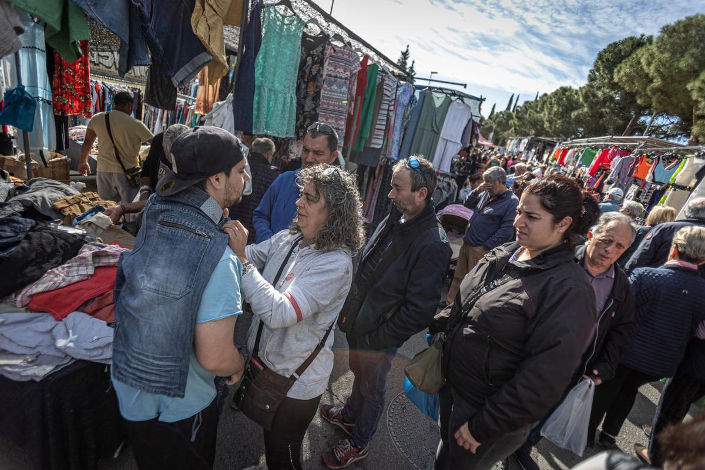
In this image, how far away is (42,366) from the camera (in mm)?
1867

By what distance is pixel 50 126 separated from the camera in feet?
10.4

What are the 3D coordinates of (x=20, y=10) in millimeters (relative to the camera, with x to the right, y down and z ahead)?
(-1965, -1328, 1968)

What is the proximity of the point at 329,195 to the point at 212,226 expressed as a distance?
0.62 metres

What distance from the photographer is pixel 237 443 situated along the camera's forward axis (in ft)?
8.12

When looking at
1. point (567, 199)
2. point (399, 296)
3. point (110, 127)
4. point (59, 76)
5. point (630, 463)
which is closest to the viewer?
point (630, 463)

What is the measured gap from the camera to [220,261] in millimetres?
1243

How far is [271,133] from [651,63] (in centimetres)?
1767

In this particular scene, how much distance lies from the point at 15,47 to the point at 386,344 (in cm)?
275

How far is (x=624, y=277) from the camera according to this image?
2441 millimetres

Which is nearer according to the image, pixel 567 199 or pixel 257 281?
pixel 257 281

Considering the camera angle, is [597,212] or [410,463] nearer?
[597,212]

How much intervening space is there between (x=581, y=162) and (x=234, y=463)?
15868 millimetres

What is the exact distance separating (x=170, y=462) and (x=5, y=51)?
2.28m

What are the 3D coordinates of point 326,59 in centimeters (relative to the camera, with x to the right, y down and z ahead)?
(-33, -224, 423)

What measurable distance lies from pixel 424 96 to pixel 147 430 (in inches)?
260

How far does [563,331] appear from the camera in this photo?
1.52 meters

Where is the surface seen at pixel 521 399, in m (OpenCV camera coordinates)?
(0.80, 0.78, 1.57)

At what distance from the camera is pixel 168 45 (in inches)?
106

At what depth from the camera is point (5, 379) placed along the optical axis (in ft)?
5.97

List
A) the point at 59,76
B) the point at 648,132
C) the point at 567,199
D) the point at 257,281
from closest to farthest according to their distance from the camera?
the point at 257,281 < the point at 567,199 < the point at 59,76 < the point at 648,132

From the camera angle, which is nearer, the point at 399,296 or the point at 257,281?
the point at 257,281

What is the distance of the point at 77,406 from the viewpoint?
1956 millimetres
